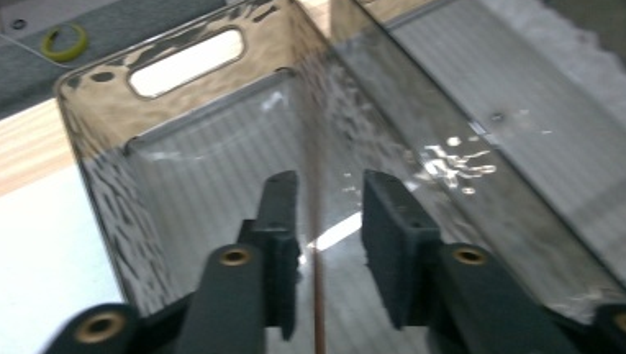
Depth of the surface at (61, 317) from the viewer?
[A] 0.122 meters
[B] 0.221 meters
B
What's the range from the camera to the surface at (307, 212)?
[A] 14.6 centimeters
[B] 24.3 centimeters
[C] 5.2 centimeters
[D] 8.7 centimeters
B
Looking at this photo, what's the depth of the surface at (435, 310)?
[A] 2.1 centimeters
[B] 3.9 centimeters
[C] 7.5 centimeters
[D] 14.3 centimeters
C
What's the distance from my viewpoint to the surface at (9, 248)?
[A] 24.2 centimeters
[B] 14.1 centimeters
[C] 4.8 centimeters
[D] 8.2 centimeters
A
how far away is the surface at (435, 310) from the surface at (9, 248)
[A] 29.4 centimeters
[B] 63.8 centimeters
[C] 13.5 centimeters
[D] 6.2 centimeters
A
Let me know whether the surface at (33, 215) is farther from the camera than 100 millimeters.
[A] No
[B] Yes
B
